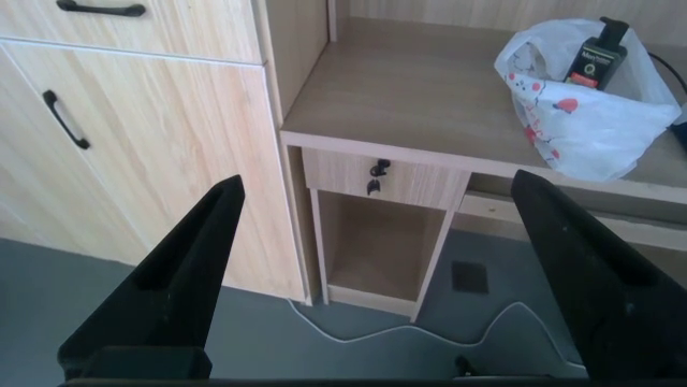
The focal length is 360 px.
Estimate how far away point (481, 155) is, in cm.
50.4
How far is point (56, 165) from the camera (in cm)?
69.7
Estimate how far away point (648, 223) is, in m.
0.545
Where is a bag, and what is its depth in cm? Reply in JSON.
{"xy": [593, 128], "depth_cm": 45.1}
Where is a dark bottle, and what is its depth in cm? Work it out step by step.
Position in the image: (602, 54)
Edges: (583, 43), (617, 67)
Size in the image = sqrt((617 - 583)**2 + (67 - 43)**2) = 42 px
True size ~ 6.1 cm
Depth = focal length * true size / size in the image = 360 * 6.1 / 42 = 52.3 cm
